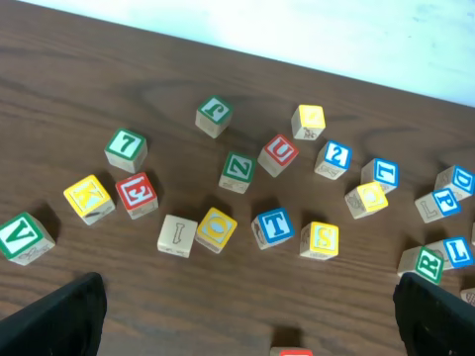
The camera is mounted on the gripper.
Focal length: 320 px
To bring the block at (x=24, y=241) into the middle of the view after focusing on the yellow cube at (x=216, y=228), should I tell the operator to pan left or right?
A: left
B: right
=> A
If this photo were flipped horizontally, left to right, would the block at (x=24, y=241) be on the left or right side of the yellow cube at (x=216, y=228)?
A: left
B: right
=> B
